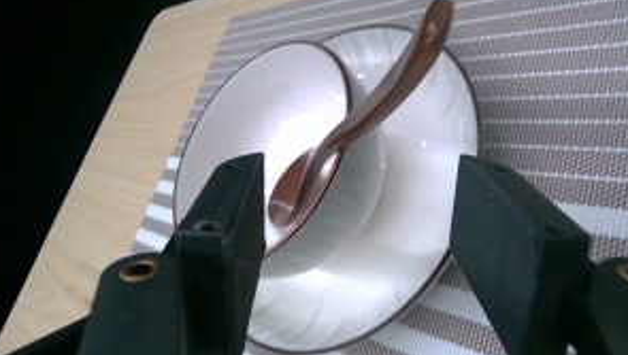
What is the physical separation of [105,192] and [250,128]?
289 millimetres

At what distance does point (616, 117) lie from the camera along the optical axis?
190mm

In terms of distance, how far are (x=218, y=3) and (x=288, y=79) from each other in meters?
0.290

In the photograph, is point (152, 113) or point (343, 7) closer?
point (343, 7)

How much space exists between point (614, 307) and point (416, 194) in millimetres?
171

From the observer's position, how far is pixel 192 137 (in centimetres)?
25.5

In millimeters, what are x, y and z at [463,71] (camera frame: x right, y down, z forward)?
(68, -49, 209)

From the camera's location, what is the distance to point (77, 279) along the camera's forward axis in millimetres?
446

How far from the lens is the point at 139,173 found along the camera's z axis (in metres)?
0.448

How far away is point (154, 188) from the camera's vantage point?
0.417 m

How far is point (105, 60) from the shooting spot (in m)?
1.056

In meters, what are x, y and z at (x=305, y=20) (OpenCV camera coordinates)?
(-0.007, -0.127, 0.366)

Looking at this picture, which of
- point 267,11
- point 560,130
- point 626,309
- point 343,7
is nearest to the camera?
point 626,309

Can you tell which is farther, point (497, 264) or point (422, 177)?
point (422, 177)

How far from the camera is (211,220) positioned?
75 mm

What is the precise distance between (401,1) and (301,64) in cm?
11.3

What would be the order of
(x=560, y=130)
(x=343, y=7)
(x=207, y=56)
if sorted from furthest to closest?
1. (x=207, y=56)
2. (x=343, y=7)
3. (x=560, y=130)

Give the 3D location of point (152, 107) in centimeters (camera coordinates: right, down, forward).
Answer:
(-17.2, -7.5, 48.9)

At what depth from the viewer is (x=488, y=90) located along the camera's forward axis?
0.770 feet

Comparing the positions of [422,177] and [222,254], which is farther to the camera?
[422,177]

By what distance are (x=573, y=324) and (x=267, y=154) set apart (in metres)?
0.208

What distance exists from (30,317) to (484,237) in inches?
20.83

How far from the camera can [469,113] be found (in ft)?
0.672
